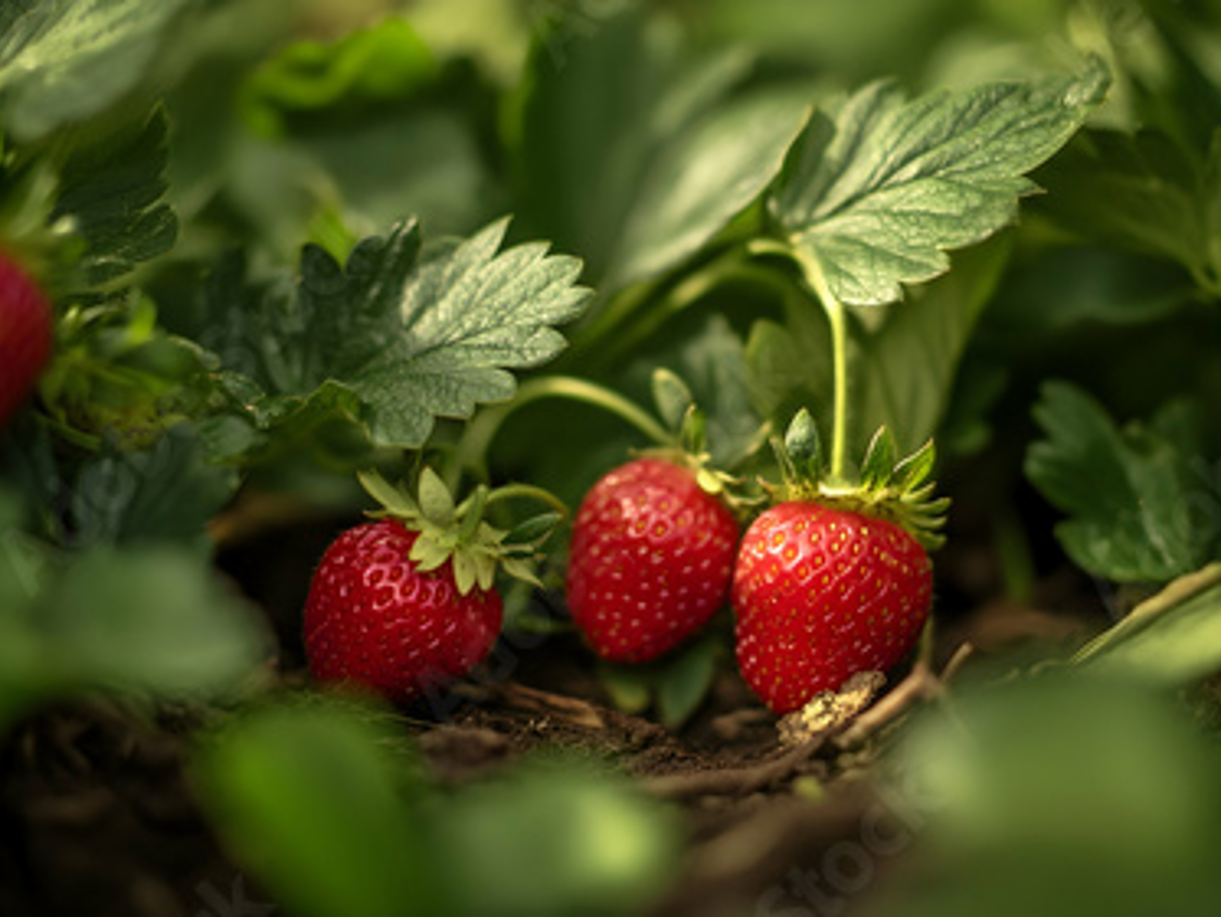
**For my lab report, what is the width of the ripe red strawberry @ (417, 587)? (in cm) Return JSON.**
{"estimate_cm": 3.1}

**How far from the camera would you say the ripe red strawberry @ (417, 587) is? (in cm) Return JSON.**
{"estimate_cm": 29.3}

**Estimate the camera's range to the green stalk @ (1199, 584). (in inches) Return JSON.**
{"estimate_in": 11.8}

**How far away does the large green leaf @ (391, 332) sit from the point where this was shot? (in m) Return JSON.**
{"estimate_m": 0.298}

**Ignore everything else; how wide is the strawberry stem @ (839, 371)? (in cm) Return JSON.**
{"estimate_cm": 0.2}

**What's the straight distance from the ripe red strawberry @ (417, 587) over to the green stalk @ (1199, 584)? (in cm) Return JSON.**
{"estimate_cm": 11.2}

